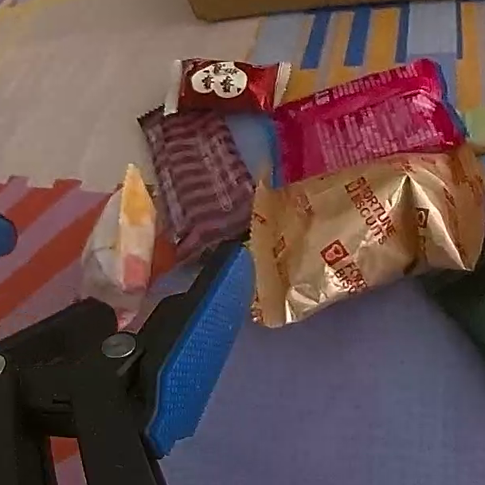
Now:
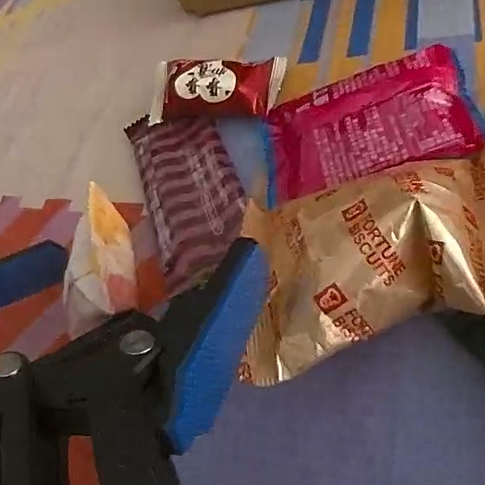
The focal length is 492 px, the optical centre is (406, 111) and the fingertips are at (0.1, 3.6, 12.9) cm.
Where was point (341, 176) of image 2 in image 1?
[339, 163]
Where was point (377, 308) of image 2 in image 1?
[370, 265]
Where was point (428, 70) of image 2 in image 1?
[416, 80]
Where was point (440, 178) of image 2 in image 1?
[425, 165]
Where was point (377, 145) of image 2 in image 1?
[370, 139]
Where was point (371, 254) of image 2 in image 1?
[369, 217]
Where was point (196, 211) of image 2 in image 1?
[207, 191]
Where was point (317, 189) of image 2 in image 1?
[319, 173]
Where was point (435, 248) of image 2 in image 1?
[421, 214]
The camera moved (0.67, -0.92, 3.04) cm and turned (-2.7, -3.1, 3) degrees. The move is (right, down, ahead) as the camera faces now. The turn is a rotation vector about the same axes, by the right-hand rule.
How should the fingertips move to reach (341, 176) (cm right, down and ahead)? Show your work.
Match in image 1: (339, 163)
Lens distortion: small
Without the rotation = (339, 163) rotated by (2.7, 3.1, -3) degrees = (368, 142)
Parallax in y = 142 - 176 = -34 px
Pixels from centre = 142 - 111 = 31 px
Depth = (focal length * move down - pixels from centre * move ahead) / parallax = (492 * (-0.92) - 31 * 3.04) / (-34) = (-452.64 - 94.24) / (-34) = -546.88 / (-34) = 16.1 cm
Right of the camera = (x - centre x) * depth / focal length = (341 - 406) * 16.1 / 492 = -2.1 cm
Down from the camera = (y - centre y) * depth / focal length = (176 - 111) * 16.1 / 492 = 2.1 cm
From the fingertips = (right, down, depth) - fingertips = (-2.1, 2.1, 16.1) - (0.1, 3.6, 12.9) = (-2.2, -1.5, 3.2) cm
If I closed now, would that point be between the fingertips? no
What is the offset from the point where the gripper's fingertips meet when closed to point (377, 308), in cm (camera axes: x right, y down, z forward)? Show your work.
Match in image 1: (370, 265)
Lens distortion: too large to triangulate
Estimated depth ~ 11.4 cm
Right of the camera ~ -0.7 cm
Down from the camera ~ 4.9 cm
From the fingertips = (right, down, depth) - fingertips = (-0.7, 4.9, 11.4) - (0.1, 3.6, 12.9) = (-0.8, 1.3, -1.5) cm
If I closed now, would that point be between the fingertips? yes
